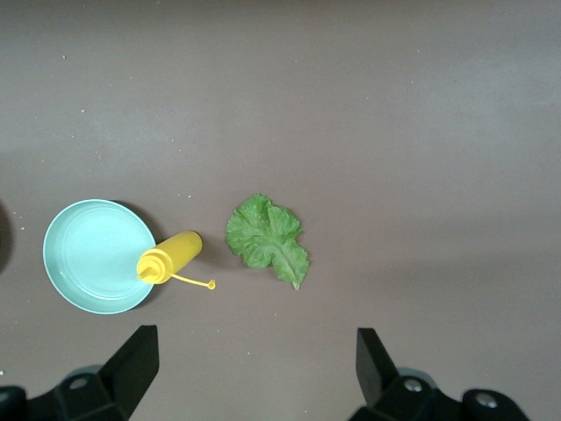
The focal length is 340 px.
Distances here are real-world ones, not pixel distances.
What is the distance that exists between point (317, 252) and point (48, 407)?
48.5 centimetres

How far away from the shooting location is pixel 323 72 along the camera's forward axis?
526 millimetres

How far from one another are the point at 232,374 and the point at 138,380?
1.736 ft

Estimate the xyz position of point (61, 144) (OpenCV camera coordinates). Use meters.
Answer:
(-0.371, -0.114, 0.565)

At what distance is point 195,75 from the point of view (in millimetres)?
538

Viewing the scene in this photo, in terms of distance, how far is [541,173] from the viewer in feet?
1.735

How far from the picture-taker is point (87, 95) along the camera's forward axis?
0.552 meters

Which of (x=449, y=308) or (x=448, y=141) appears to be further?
(x=449, y=308)

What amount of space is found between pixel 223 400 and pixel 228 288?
214 mm

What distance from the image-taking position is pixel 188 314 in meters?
0.595

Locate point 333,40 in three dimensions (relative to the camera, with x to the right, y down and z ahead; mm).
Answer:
(78, -263, 519)

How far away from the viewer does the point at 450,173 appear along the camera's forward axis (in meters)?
0.537

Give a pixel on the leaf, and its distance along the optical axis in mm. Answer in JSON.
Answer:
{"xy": [266, 239], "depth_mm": 556}

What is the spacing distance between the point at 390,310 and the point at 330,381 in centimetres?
16.7

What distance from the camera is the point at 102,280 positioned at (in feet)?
1.927

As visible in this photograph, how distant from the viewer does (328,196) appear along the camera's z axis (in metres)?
0.553
